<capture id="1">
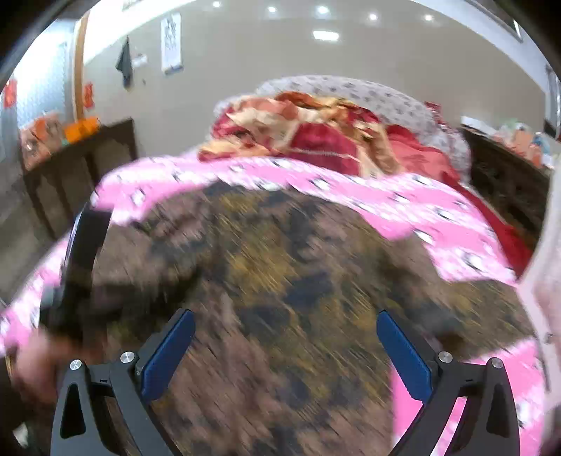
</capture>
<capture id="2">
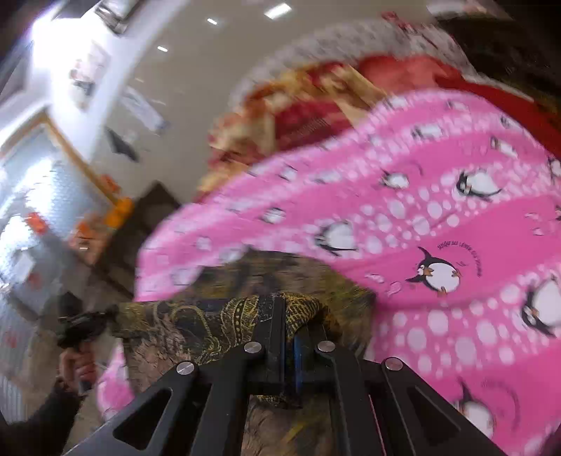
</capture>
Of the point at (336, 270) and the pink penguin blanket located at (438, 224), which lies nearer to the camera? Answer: The pink penguin blanket located at (438, 224)
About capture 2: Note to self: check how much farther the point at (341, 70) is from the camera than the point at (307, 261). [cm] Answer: 29.0 cm
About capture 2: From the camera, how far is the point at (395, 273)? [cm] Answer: 19.7 cm
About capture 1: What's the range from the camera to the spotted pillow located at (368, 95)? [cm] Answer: 73.0 cm
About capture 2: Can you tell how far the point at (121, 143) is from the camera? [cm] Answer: 138.0 cm
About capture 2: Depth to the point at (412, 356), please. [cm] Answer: 14.1 cm
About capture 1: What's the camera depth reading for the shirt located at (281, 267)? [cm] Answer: 28.3 cm
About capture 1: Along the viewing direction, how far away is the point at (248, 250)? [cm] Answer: 29.5 cm
